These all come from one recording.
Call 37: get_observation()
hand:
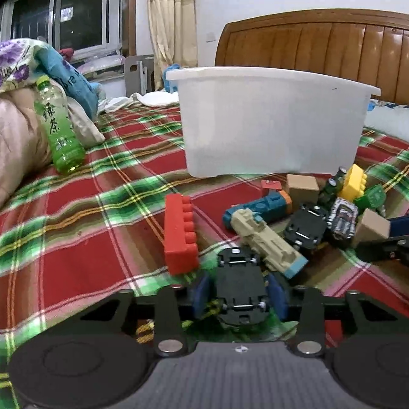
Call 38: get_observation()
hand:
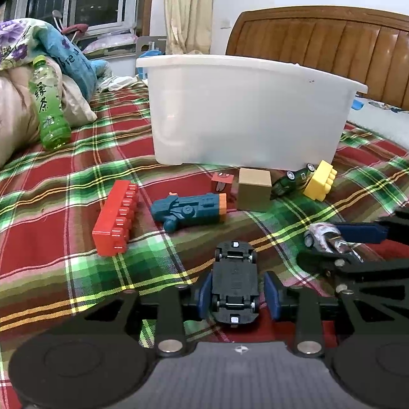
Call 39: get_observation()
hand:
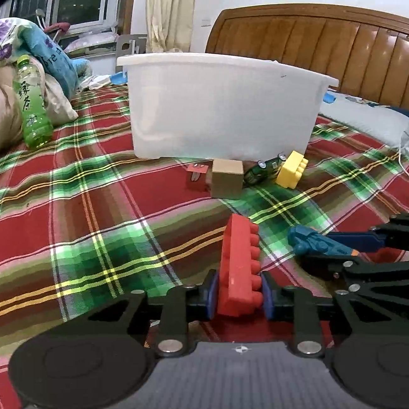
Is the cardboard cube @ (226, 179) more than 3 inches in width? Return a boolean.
false

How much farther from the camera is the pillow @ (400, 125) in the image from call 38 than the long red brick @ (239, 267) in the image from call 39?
14.0 inches

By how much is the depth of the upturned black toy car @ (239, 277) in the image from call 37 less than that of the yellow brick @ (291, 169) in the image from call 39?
3.8 inches

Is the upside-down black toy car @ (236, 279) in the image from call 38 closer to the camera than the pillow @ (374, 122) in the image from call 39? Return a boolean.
true

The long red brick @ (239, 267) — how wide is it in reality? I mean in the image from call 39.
~1.0 inches

